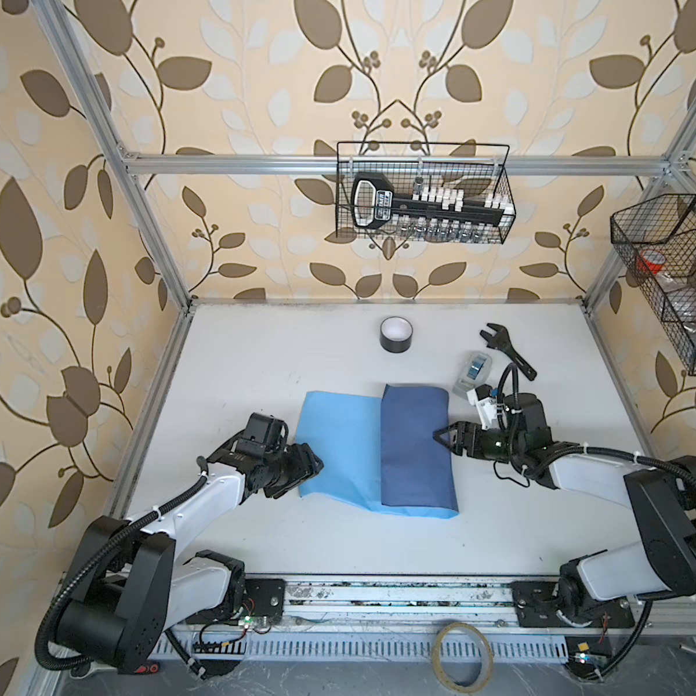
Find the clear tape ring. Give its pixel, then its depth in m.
(486, 649), 0.679 m
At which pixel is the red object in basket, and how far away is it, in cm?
(649, 262), 81.4 cm
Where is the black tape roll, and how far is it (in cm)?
(395, 332), 114.6 cm
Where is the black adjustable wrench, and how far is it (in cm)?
(498, 337), 113.1 cm
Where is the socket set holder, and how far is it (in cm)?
(425, 213), 87.2 cm
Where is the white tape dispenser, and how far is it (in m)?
(476, 368), 1.021 m
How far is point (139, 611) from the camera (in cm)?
41.1
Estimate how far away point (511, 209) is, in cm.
84.0
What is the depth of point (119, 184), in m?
0.954
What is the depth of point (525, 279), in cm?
120.3
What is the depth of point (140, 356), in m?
1.030
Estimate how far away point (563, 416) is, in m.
0.994
